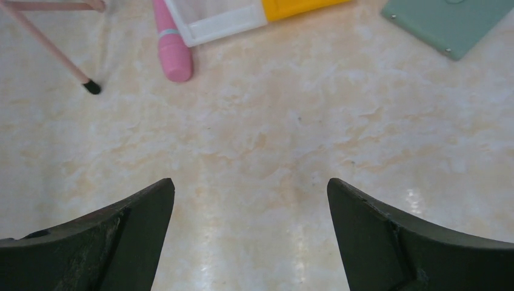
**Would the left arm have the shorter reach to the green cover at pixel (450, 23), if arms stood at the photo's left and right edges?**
no

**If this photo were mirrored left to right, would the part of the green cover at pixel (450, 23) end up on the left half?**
yes

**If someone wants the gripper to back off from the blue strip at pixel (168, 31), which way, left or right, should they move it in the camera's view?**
right

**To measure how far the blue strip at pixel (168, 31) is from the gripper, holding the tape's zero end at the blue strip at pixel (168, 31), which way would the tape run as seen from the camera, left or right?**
right

